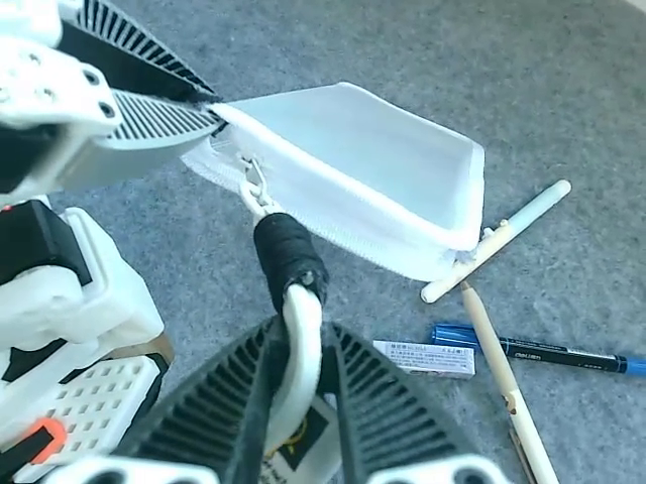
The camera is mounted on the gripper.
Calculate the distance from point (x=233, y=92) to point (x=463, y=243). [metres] Just about 0.263 m.
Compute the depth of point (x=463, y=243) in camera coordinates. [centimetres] It's about 19.2 cm away.
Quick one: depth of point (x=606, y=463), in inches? The camera is 10.1 in from point (x=606, y=463).
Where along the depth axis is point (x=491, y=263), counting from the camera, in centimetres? About 31.2 cm.
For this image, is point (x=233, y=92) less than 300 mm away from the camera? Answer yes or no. No.
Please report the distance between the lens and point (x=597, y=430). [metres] It's about 0.264 m away.
